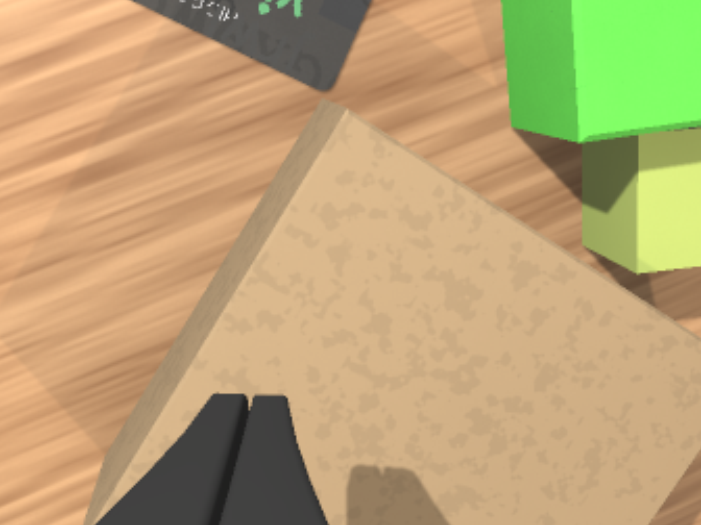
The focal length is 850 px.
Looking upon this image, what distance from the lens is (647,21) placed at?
167 mm

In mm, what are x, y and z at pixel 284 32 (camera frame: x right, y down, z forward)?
(-15, -54, 205)

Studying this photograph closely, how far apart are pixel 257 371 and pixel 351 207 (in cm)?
3.8

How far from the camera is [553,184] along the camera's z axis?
22.3cm

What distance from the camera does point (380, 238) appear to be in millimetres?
169

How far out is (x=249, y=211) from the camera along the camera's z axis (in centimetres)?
21.4

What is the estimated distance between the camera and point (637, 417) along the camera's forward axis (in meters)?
0.19

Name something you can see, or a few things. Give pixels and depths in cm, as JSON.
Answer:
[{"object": "block", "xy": [647, 7], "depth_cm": 16.6}, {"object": "box", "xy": [443, 405], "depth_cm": 18.0}, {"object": "cube", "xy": [677, 196], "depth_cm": 19.3}]

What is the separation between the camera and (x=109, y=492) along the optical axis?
0.18 metres

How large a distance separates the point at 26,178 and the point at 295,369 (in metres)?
0.08

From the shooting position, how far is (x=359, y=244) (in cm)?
16.9

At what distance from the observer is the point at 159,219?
21.2 cm

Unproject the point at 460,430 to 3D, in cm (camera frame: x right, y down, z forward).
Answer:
(2.4, 3.6, 18.1)
